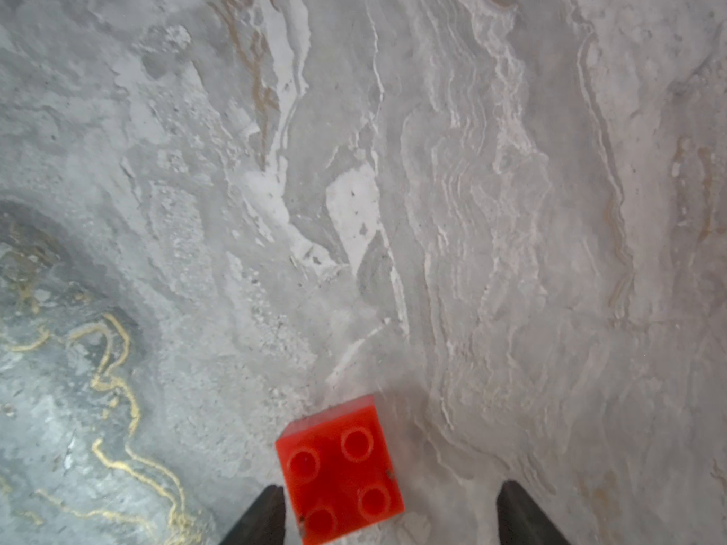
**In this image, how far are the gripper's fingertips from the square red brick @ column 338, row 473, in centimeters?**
2.2 centimeters.

